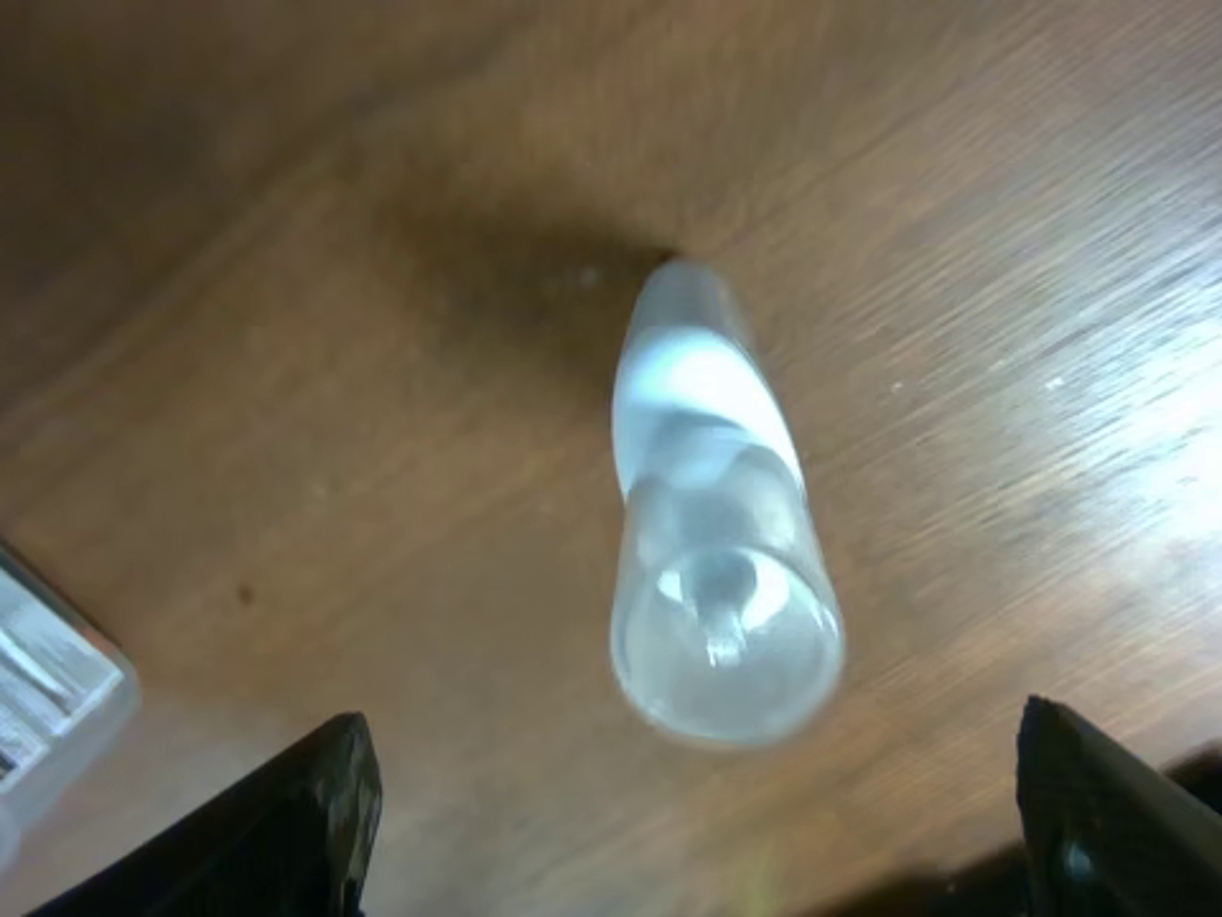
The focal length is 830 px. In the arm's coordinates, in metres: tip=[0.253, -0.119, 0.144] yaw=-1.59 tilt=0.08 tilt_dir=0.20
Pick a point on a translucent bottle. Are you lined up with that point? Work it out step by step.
Translucent bottle: at (726, 625)
Where the gripper would land: (668, 613)
Offset right in the image ~ 0.008 m
Offset up in the image ~ -0.002 m
Image right, in the arm's axes = (cos(yaw), sin(yaw)) = (cos(-1.59), sin(-1.59)) = (-0.019, -1.000)
Image up, in the arm's axes = (-sin(yaw), cos(yaw)) = (1.000, -0.019)
Move = offset right * image right + offset up * image up = 0.008 * (-0.019, -1.000) + (-0.002) * (1.000, -0.019) = (-0.002, -0.008) m
Target = tip + move = (0.253, -0.119) + (-0.002, -0.008) = (0.251, -0.127) m
Length of the move = sqrt((-0.002)**2 + (-0.008)**2) = 0.008 m
Lined up (within 0.02 m)? 0.008 < 0.02, so yes
